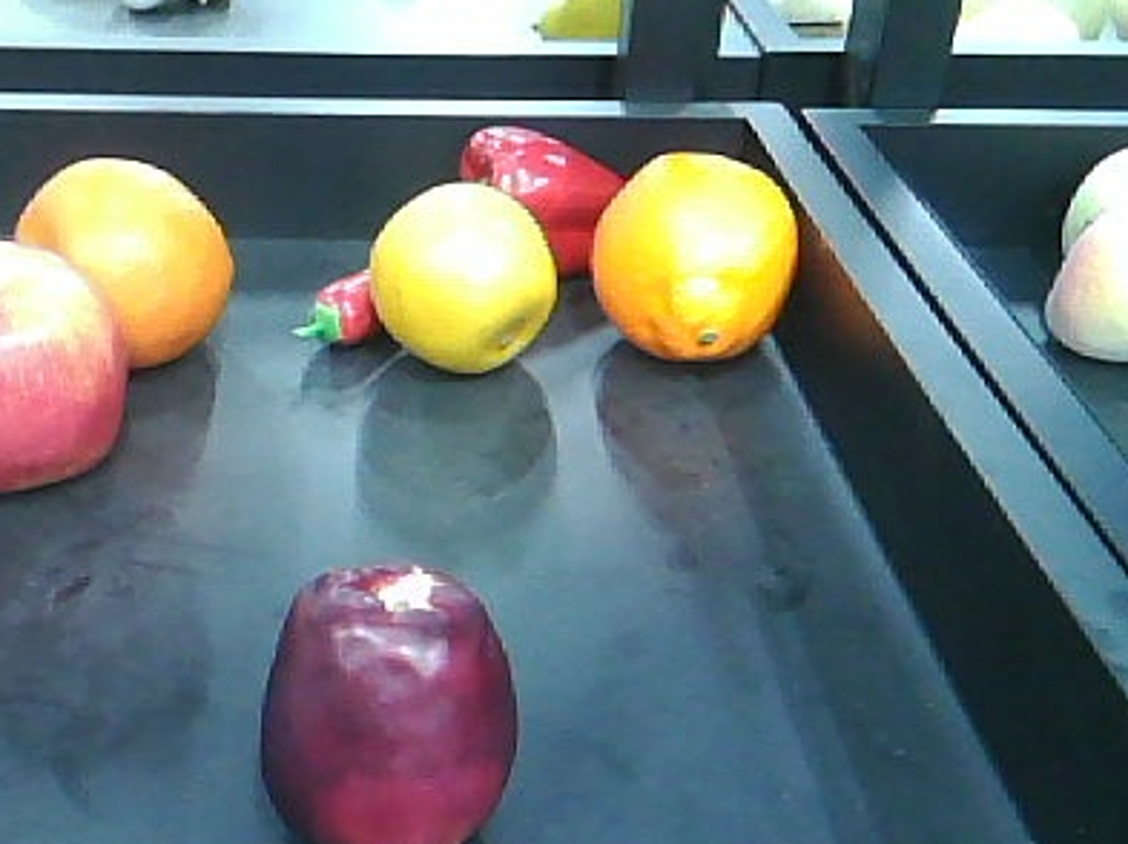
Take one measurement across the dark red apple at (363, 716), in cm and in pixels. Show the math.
Actual size: about 7.1 cm
Endpoints: (262, 716), (515, 716)
Apparent size = 515 - 262 = 253 px
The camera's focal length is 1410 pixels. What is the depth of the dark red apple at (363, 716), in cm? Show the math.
Distance = focal length * actual size / apparent size = 1410 * 7.1 / 253 = 39.6 cm
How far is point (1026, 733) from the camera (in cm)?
44.6
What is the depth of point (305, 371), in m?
0.68
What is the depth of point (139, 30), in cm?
109.5
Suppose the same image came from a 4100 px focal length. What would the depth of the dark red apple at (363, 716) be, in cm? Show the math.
Distance = focal length * actual size / apparent size = 4100 * 7.1 / 253 = 115.1 cm
